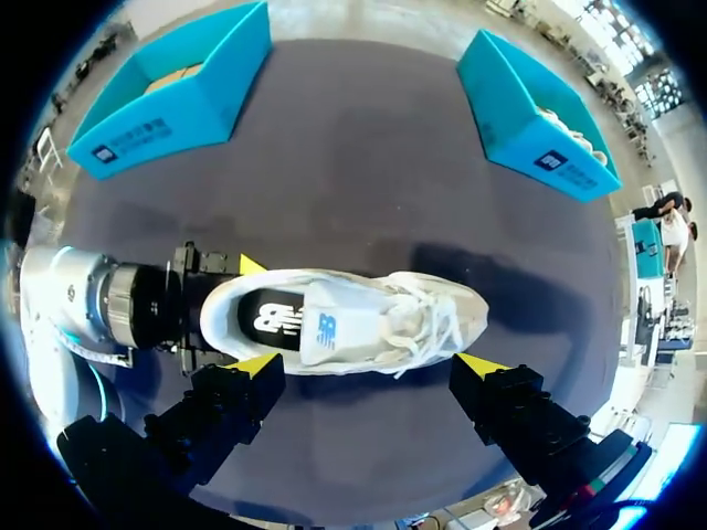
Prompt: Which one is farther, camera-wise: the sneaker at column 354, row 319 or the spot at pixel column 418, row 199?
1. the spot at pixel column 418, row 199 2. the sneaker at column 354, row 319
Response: 1. the spot at pixel column 418, row 199

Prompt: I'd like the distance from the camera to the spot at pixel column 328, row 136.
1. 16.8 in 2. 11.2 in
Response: 2. 11.2 in

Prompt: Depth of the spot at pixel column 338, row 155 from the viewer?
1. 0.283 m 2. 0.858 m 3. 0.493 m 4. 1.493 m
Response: 1. 0.283 m

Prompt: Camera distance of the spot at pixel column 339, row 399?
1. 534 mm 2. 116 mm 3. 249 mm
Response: 3. 249 mm

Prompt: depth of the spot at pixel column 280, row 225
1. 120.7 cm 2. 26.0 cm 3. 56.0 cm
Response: 2. 26.0 cm

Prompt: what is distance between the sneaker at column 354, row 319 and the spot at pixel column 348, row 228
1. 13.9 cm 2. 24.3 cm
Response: 1. 13.9 cm

